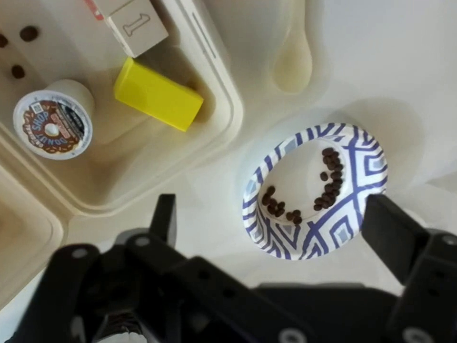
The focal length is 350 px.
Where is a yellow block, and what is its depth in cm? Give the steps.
Pixel: (146, 91)
Edges: (118, 76), (195, 116)
Span in the image = √((195 - 118)² + (116 - 76)²) = 87 px
True span ≈ 6.4 cm
Distance from the camera = focal length · true span / span in the image = 350 · 6.4 / 87 = 25.7 cm
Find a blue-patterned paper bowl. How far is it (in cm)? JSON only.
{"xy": [305, 241], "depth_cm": 38.2}
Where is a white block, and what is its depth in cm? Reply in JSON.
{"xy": [135, 24], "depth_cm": 24.2}
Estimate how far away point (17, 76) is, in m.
0.259
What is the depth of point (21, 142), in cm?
23.8
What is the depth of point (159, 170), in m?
0.284
